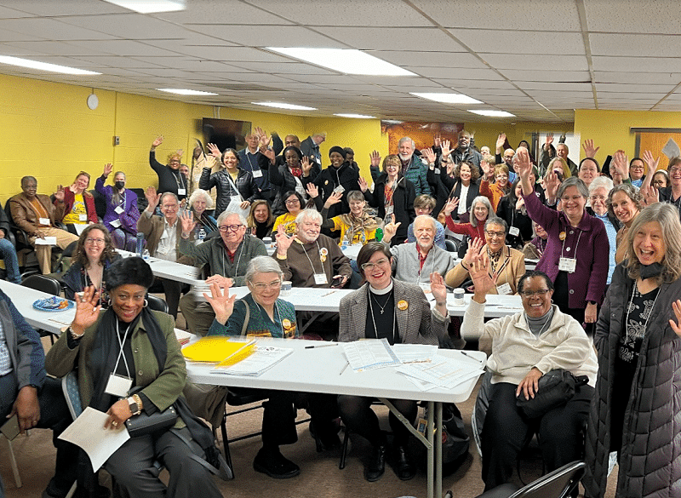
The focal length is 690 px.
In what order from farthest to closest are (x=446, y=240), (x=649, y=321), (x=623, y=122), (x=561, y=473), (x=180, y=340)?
1. (x=623, y=122)
2. (x=446, y=240)
3. (x=180, y=340)
4. (x=649, y=321)
5. (x=561, y=473)

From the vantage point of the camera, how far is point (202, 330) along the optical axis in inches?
171

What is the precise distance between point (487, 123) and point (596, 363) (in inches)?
586

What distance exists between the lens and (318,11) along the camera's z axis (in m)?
3.55

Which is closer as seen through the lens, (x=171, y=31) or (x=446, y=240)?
(x=171, y=31)

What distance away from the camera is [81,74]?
830cm

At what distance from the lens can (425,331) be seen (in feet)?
13.5

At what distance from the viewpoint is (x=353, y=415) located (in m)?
3.84

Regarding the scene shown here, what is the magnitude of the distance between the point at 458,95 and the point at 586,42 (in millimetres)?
4715

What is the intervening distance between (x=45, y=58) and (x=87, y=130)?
156 inches

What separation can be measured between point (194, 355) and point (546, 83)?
15.3ft

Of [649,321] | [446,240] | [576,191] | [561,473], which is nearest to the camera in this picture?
[561,473]

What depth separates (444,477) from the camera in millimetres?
3865

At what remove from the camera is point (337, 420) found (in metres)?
4.48

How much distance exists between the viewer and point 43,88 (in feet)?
31.8

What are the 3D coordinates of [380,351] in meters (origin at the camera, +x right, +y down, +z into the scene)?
(0.22, 0.55, 3.73)

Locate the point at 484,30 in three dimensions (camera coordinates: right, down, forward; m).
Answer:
(0.81, -1.23, 3.87)

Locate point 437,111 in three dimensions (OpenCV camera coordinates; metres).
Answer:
(1.75, -2.50, 12.46)

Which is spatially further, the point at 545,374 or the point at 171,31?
the point at 171,31

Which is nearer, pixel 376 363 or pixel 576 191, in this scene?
pixel 376 363

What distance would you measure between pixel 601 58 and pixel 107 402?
12.6ft

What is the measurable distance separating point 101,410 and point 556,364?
2264mm

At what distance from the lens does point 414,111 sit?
12.7 meters
